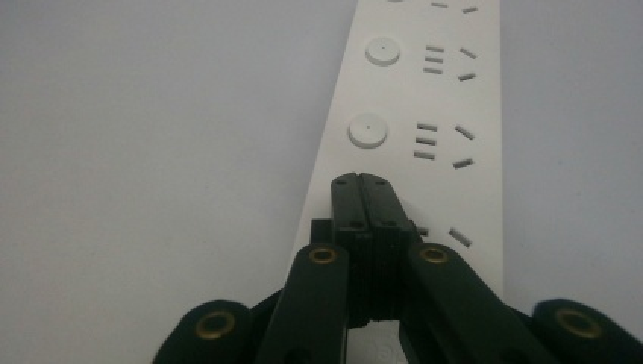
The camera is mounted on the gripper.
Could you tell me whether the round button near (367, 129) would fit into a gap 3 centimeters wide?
Yes

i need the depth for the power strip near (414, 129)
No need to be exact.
13 centimeters

